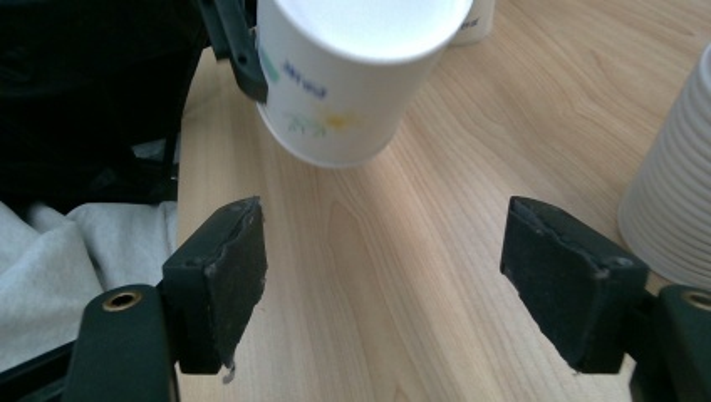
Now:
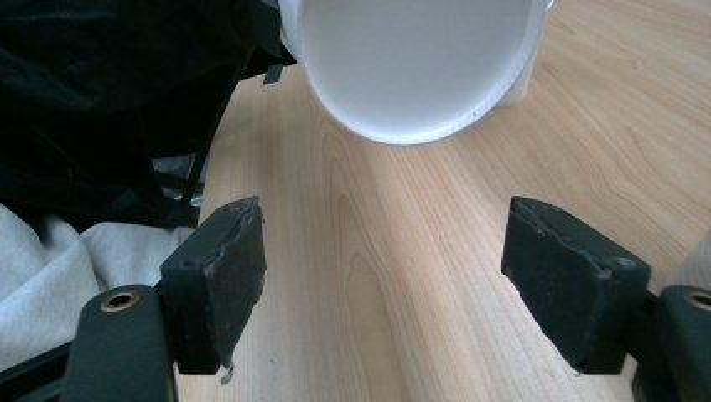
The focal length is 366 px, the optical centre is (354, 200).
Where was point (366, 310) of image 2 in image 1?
[348, 252]
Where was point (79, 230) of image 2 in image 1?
[63, 212]
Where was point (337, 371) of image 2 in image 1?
[326, 309]
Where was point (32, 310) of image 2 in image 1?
[24, 287]
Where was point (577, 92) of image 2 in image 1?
[542, 21]
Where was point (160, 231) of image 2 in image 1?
[144, 207]
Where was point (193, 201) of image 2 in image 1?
[172, 175]
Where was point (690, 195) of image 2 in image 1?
[649, 108]
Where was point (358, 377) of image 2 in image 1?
[345, 312]
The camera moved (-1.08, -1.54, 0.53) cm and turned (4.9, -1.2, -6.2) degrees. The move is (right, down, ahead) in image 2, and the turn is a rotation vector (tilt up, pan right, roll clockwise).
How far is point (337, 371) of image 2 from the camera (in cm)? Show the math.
In image 1: (326, 309)
Lens distortion: small
Corrected for the turn = (326, 309) rotated by (-4.9, 1.2, 6.2) degrees = (319, 340)
Shift in y = 340 - 371 = -31 px
Pixels from centre = 340 - 200 = 140 px
Depth = (focal length * move down - pixels from centre * move ahead) / shift = (366 * (-1.54) - 140 * 0.53) / (-31) = (-563.64 - 74.2) / (-31) = -637.84 / (-31) = 20.6 cm
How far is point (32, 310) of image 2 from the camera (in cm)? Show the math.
In image 1: (24, 287)
Lens distortion: small
Corrected for the turn = (24, 287) rotated by (-4.9, 1.2, 6.2) degrees = (22, 283)
Shift in y = 283 - 310 = -27 px
Pixels from centre = 283 - 200 = 83 px
Depth = (focal length * move down - pixels from centre * move ahead) / shift = (366 * (-1.54) - 83 * 0.53) / (-27) = (-563.64 - 43.99) / (-27) = -607.63 / (-27) = 22.5 cm
